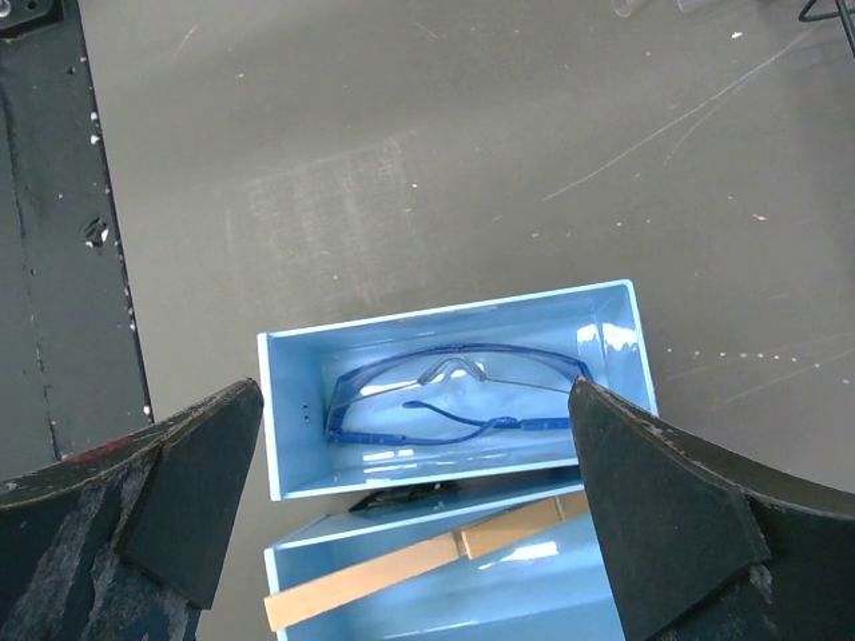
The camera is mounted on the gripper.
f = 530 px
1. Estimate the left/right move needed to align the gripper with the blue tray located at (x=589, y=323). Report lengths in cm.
Right by 9.3 centimeters
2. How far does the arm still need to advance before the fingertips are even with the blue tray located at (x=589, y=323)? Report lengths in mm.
105 millimeters
